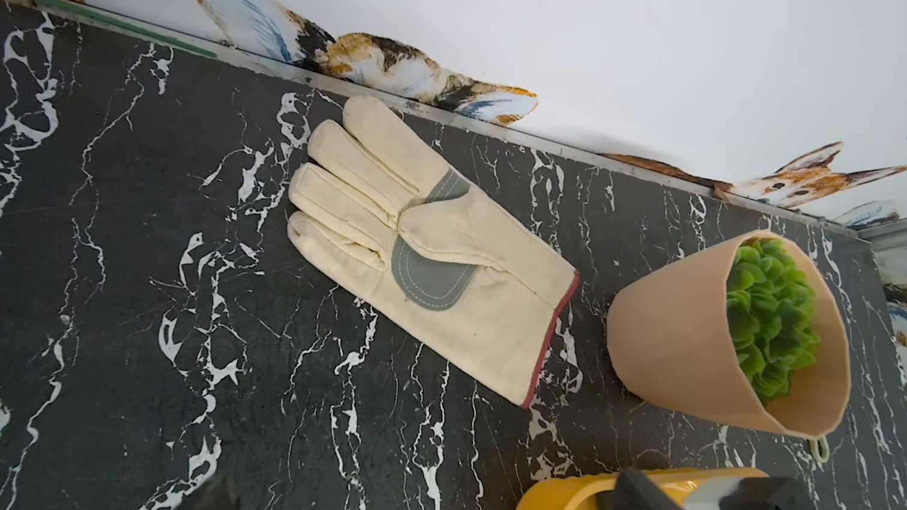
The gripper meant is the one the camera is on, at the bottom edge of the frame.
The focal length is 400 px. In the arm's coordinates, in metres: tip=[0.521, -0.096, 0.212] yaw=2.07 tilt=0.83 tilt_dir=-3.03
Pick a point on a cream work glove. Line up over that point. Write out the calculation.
Cream work glove: at (395, 226)
Where the gripper would land: (317, 427)
Gap right in the picture ≈ 0.047 m
Gap up in the picture ≈ 0.137 m
Picture right, in the arm's axes = (cos(yaw), sin(yaw)) = (cos(2.07), sin(2.07)) = (-0.479, 0.878)
Picture up, in the arm's axes = (-sin(yaw), cos(yaw)) = (-0.878, -0.479)
Move = gap right × picture right + gap up × picture up = 0.047 × (-0.479, 0.878) + 0.137 × (-0.878, -0.479) = (-0.143, -0.024) m
New position = tip + move = (0.521, -0.096) + (-0.143, -0.024) = (0.378, -0.120) m
Distance to move = √((-0.143)² + (-0.024)²) = 0.145 m
Lined up to begin with (within 0.02 m)? 0.145 ≥ 0.02, so no
